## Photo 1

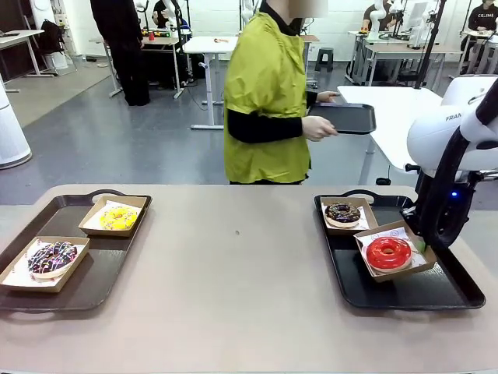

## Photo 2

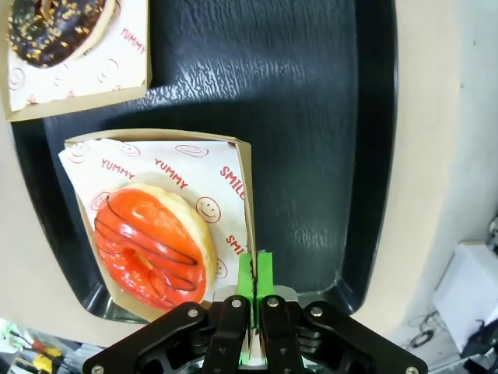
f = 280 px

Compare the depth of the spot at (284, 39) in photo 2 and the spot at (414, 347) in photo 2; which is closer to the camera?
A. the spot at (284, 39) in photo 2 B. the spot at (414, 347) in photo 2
A
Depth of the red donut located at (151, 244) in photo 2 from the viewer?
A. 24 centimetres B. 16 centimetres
B
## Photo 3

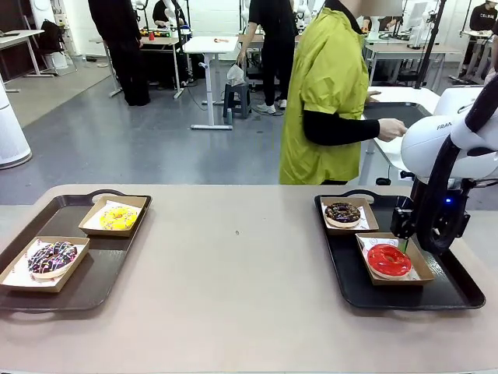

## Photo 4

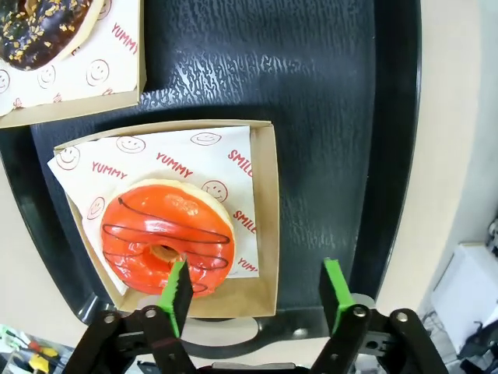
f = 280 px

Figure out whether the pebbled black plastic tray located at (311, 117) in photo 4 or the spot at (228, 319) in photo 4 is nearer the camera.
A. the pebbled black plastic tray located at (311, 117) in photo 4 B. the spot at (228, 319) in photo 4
A
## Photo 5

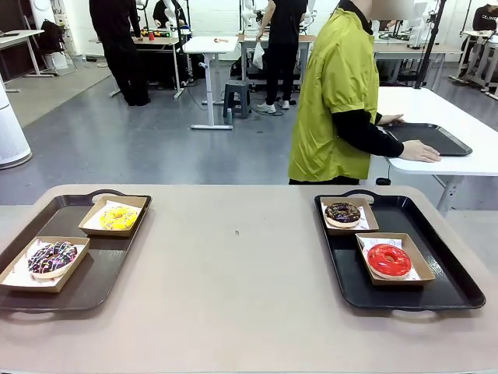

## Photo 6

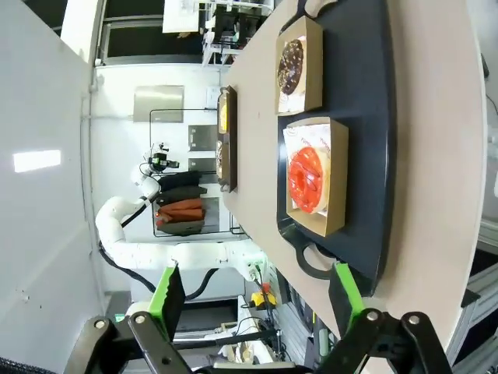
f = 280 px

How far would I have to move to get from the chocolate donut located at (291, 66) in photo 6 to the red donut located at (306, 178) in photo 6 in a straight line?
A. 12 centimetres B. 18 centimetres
B
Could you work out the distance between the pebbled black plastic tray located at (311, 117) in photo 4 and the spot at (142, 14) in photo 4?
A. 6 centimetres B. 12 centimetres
B
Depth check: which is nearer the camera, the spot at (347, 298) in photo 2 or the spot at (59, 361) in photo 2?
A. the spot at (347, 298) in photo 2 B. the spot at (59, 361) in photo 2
A
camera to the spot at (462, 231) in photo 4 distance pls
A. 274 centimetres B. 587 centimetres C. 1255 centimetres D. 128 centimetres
D
